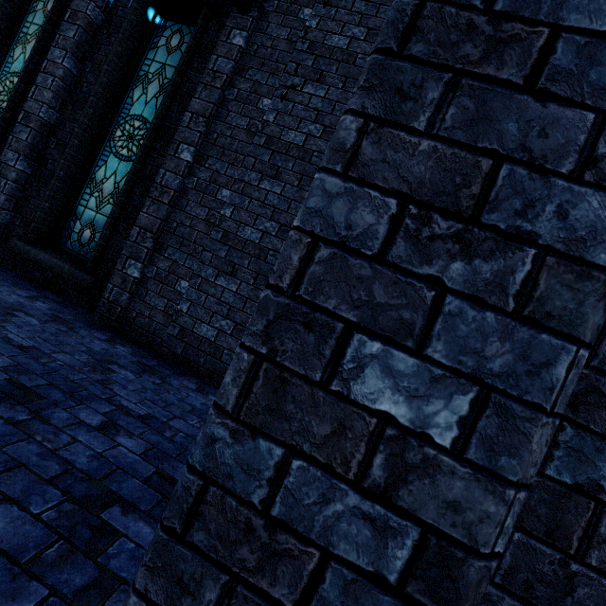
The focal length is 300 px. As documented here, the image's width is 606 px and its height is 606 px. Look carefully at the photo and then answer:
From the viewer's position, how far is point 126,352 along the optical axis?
4035 millimetres

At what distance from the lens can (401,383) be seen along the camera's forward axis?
2.57ft

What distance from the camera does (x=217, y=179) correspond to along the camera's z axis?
4578 millimetres

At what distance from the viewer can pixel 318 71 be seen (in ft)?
14.6

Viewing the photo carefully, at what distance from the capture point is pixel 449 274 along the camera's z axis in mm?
785

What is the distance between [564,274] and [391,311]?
42 cm

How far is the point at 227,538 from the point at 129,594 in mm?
353

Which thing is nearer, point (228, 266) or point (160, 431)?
point (160, 431)

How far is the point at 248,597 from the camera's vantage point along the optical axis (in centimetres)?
80

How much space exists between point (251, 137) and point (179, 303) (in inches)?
106

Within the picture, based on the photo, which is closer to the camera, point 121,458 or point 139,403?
point 121,458

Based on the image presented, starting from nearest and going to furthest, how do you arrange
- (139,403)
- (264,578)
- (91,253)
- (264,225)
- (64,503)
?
(264,578) < (64,503) < (139,403) < (264,225) < (91,253)

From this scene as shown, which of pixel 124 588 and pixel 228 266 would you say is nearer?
pixel 124 588

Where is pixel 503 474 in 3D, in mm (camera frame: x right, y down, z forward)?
(480, 412, 726)

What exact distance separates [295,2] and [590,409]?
621 cm

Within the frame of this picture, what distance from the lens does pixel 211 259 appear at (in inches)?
176

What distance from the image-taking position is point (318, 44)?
449 cm

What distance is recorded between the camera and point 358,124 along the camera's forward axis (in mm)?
861

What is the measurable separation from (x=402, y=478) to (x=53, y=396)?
2.92 meters

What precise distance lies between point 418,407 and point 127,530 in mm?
1841

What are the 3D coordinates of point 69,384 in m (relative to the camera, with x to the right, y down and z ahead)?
(-2.13, 0.75, 2.77)

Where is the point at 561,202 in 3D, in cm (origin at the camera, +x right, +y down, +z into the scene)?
(65, -25, 75)

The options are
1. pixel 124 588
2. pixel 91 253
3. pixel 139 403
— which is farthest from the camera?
pixel 91 253
